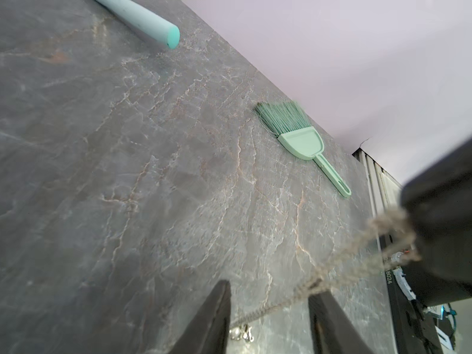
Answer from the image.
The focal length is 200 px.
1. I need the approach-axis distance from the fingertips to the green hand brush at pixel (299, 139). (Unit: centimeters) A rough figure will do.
26 centimeters
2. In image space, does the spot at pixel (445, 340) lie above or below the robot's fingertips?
below
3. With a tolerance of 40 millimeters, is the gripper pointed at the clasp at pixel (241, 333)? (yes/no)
no
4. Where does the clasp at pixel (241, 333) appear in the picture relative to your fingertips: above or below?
below
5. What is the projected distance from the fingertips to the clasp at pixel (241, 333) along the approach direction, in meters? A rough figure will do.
0.01 meters
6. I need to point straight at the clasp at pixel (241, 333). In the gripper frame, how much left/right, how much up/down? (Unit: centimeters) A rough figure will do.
2 centimeters to the left, 6 centimeters down
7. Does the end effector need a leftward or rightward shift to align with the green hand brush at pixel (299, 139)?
right
